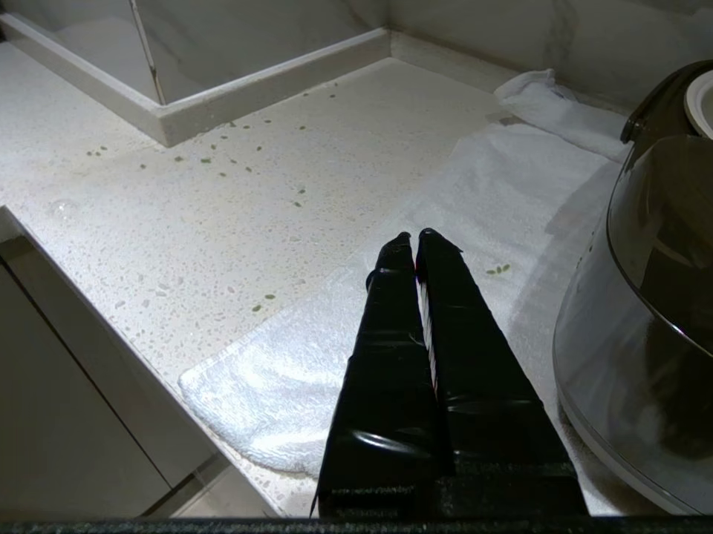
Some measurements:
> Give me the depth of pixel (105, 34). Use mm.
approximately 585 millimeters
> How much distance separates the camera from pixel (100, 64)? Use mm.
approximately 645 millimeters
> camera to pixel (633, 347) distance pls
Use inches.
approximately 8.7 inches
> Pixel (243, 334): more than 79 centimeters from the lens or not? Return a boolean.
false
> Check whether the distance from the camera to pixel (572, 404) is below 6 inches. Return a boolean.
false
